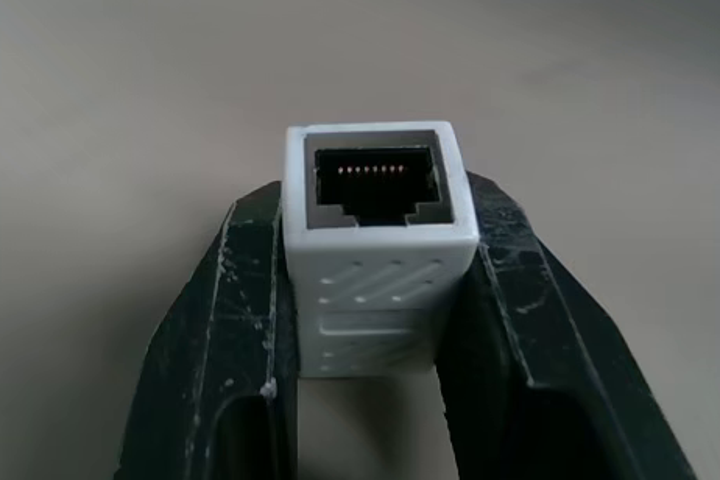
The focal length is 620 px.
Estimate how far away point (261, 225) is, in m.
0.08
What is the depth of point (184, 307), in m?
0.07
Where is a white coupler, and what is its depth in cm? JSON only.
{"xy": [381, 236], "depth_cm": 6.9}
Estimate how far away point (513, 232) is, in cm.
7.4
